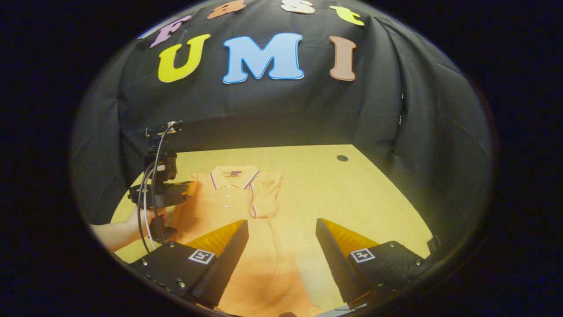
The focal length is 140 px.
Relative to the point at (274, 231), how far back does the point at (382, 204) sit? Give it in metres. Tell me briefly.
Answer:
The point at (382, 204) is farther by 0.054 m.
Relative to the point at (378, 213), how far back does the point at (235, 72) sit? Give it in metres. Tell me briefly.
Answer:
The point at (235, 72) is farther by 0.148 m.
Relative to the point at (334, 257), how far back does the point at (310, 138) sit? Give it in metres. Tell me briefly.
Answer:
The point at (310, 138) is farther by 0.602 m.
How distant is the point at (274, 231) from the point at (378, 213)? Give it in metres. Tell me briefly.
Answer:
Looks like 0.302 m.
